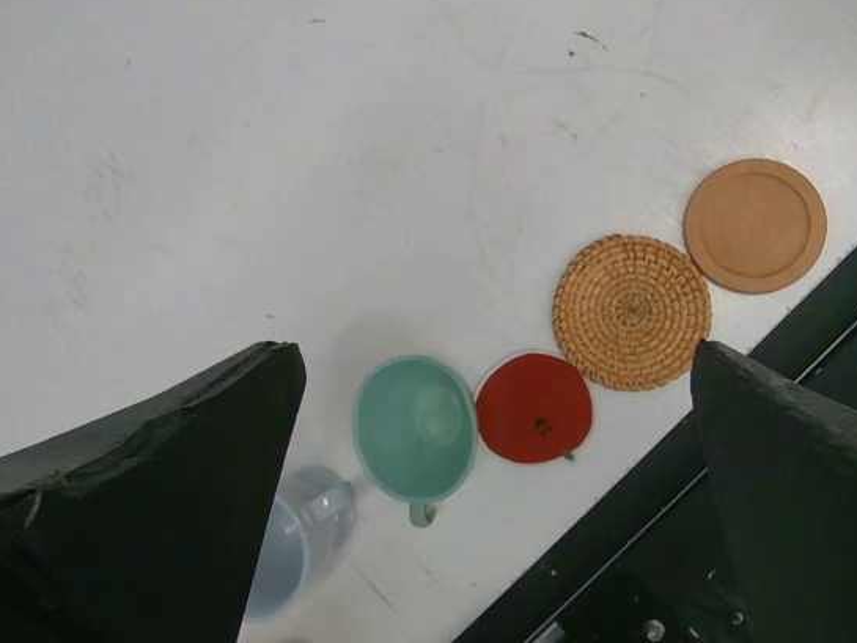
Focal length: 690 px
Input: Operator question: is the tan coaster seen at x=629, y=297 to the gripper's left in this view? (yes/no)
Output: No
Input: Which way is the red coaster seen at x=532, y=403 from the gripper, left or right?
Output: right
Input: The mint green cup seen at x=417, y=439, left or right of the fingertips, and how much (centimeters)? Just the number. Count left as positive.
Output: +5.8
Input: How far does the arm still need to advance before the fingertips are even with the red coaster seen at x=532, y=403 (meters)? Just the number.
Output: 0.160
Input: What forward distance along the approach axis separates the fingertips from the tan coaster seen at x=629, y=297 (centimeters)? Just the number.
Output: 20.8
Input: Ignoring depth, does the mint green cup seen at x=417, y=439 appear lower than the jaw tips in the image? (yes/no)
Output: Yes
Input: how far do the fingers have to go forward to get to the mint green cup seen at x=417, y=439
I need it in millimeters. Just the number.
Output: 144
